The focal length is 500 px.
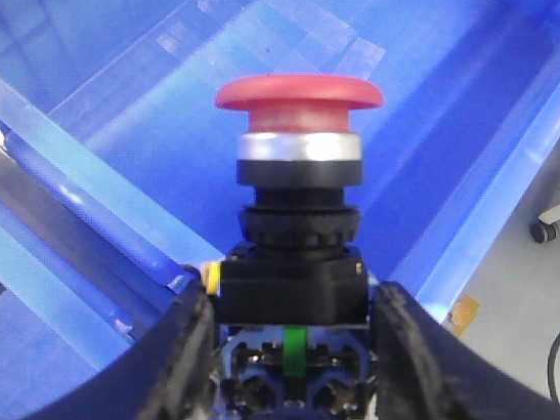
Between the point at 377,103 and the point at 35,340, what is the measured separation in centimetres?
32.6

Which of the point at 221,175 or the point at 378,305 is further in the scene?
the point at 221,175

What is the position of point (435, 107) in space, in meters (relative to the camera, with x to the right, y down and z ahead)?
(0.140, -0.093, 0.450)

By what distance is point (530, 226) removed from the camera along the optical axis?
1258 mm

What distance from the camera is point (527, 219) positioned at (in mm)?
1275

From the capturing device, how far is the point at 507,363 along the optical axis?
1129 millimetres

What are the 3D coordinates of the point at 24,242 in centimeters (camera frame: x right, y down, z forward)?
(-11.0, 1.4, 21.9)

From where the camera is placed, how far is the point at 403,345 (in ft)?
0.295

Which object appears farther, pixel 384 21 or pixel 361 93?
pixel 384 21

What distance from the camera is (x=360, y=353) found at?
0.361 ft

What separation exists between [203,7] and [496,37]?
0.926ft

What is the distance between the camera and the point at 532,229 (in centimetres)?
124.9

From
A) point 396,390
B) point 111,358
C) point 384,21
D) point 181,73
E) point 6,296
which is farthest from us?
point 384,21

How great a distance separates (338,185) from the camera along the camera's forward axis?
0.107 m

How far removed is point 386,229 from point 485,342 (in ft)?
2.911

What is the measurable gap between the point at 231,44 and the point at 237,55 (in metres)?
0.013

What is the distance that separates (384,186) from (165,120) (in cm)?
19.1

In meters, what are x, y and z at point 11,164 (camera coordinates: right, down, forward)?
(-0.202, -0.035, 0.386)

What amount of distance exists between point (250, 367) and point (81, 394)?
4.6 cm

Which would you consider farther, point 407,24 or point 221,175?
point 407,24

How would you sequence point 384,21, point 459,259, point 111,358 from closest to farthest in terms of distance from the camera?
point 111,358 < point 459,259 < point 384,21

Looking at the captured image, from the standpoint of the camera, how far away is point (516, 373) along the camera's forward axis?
111.9cm

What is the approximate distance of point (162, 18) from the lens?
1.487ft
